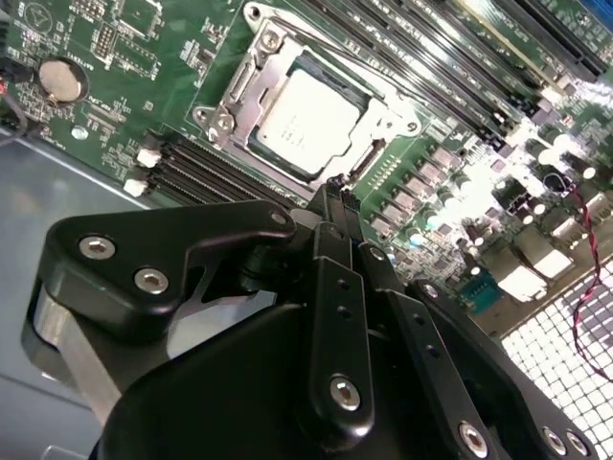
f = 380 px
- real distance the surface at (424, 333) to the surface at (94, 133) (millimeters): 200
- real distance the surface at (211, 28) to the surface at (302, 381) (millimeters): 169
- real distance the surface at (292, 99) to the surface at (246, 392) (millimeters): 151
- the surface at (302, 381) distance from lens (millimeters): 65
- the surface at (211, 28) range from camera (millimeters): 176
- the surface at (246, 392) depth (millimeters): 64
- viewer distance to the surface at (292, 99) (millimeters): 184
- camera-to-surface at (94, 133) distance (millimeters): 206
